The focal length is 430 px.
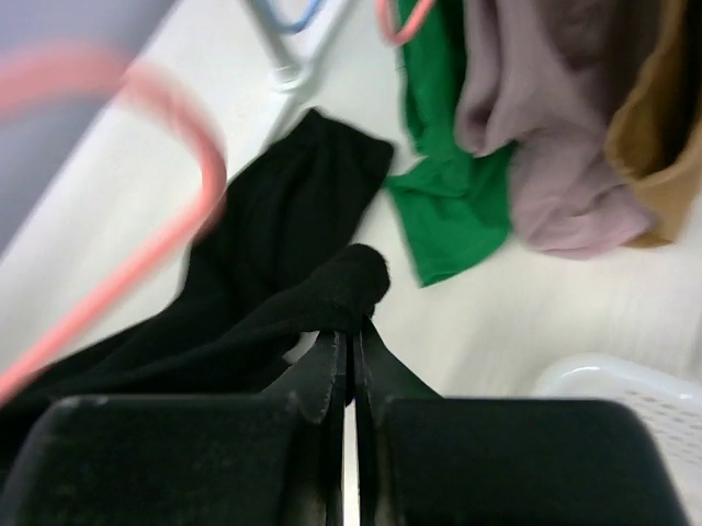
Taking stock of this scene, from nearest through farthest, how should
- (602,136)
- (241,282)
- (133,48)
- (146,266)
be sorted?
(602,136), (241,282), (146,266), (133,48)

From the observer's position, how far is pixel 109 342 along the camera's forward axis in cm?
45.1

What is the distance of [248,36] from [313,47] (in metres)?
0.132

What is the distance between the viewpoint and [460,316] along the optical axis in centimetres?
40.0

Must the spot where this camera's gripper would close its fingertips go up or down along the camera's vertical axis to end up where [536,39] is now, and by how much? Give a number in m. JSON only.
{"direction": "up", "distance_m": 0.148}

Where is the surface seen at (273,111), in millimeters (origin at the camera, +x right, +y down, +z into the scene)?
(-101, -193, 527)

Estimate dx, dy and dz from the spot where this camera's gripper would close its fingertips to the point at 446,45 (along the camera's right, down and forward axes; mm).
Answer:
(57, -153, 108)

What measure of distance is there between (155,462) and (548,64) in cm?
29.7

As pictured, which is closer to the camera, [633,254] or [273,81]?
[633,254]

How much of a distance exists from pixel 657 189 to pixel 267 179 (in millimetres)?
366

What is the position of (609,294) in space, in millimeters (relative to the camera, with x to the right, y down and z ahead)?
(222, 23, 372)

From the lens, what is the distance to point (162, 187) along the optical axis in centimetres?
55.9

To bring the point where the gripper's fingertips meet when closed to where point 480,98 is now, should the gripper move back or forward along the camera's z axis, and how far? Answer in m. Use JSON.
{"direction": "forward", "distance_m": 0.129}

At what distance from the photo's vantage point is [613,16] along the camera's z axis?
0.974 ft

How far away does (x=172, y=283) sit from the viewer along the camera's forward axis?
0.500m

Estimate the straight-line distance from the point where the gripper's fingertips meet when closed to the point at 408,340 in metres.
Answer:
0.265

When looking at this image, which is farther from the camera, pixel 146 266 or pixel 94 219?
pixel 94 219

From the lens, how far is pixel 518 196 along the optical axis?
39.9 cm

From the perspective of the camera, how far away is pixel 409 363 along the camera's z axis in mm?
397

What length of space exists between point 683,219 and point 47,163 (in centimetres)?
79.6

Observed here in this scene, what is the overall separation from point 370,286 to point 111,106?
680mm

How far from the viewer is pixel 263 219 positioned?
46.2 cm

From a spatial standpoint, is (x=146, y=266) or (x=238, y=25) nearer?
(x=146, y=266)

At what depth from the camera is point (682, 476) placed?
1.018ft

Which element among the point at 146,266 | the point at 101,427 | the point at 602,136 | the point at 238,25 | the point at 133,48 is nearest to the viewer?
the point at 101,427

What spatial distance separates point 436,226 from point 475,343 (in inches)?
4.59

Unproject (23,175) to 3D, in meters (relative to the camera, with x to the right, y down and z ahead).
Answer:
(-0.488, -0.136, 0.625)
